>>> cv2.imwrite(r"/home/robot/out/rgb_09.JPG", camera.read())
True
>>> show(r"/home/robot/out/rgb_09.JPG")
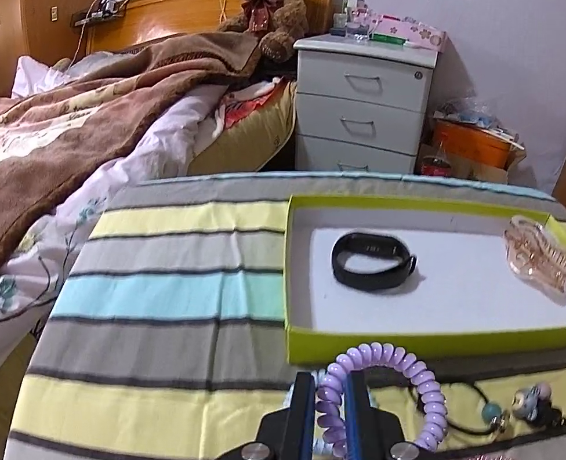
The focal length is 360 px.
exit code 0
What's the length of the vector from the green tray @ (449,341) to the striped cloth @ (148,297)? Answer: around 8.6 inches
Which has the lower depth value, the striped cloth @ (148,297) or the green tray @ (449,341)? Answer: the green tray
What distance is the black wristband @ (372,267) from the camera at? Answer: around 10.9 inches
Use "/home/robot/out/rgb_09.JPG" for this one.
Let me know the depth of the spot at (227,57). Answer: around 40.0 inches
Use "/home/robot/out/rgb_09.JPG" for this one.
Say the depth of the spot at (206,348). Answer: around 8.7 inches
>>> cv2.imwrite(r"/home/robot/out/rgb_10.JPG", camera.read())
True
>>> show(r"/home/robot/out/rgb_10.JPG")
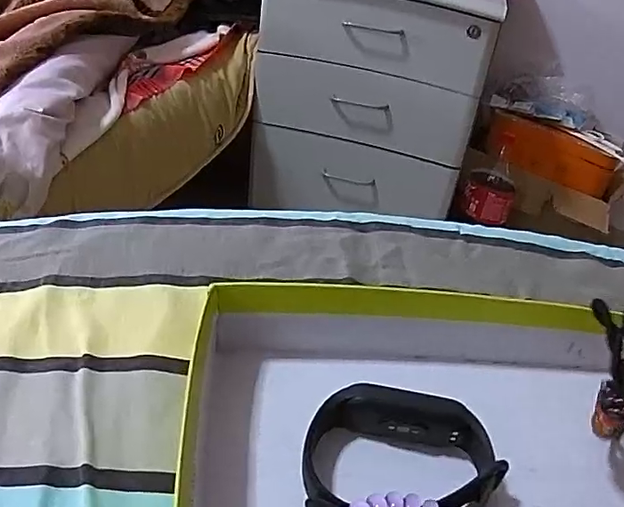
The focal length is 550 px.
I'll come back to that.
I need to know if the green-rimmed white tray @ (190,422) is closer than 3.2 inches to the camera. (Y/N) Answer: N
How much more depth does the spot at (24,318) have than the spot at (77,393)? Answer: around 1.2 inches
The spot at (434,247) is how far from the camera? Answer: around 11.3 inches
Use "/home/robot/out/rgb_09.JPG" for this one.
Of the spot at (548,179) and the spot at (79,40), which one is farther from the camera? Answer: the spot at (79,40)
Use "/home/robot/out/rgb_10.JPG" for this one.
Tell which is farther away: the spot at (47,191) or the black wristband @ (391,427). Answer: the spot at (47,191)
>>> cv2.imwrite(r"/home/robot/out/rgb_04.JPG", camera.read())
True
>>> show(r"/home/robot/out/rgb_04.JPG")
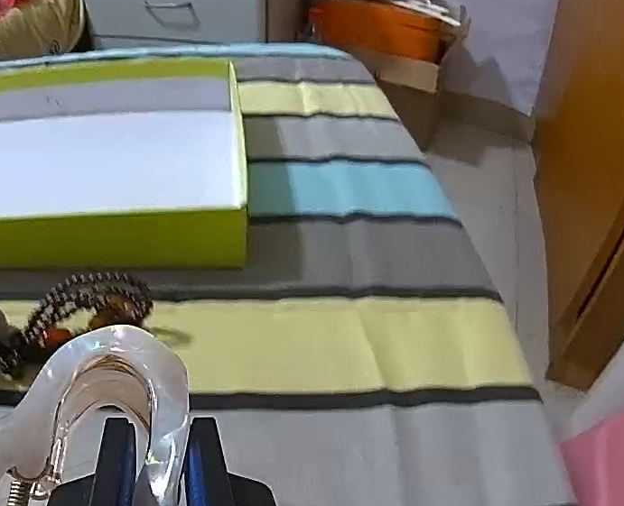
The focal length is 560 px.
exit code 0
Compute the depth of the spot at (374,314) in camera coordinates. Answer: around 8.9 inches
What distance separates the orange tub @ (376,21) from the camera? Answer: around 44.5 inches
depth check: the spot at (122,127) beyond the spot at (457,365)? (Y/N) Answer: Y
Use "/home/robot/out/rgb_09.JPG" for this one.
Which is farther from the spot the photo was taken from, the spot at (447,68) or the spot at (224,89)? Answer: the spot at (447,68)
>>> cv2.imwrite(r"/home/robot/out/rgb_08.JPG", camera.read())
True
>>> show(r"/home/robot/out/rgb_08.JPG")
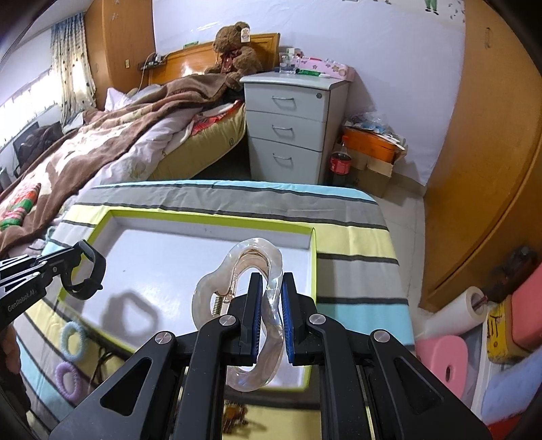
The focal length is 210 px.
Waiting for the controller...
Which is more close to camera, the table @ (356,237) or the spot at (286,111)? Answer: the table @ (356,237)
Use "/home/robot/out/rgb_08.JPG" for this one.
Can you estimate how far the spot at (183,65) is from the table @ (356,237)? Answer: around 73.1 inches
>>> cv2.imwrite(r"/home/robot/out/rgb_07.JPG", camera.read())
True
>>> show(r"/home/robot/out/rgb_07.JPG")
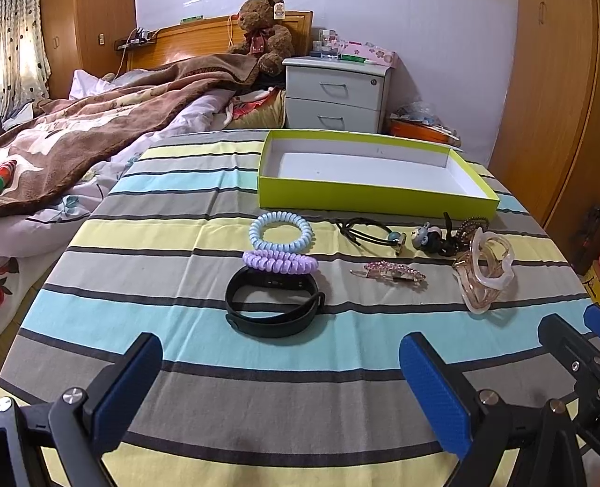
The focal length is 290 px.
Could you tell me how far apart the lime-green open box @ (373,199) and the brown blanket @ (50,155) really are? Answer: around 31.6 inches
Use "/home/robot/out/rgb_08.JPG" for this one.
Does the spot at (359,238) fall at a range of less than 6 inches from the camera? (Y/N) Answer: N
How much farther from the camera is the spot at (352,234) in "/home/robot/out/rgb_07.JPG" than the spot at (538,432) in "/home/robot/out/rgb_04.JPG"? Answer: 2.4 inches
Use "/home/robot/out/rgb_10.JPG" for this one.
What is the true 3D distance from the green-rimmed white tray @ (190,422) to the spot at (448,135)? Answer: around 33.0 inches
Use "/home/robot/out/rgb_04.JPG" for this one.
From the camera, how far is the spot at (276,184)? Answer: around 11.3 inches
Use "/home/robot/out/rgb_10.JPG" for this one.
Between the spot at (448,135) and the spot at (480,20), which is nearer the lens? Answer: the spot at (480,20)
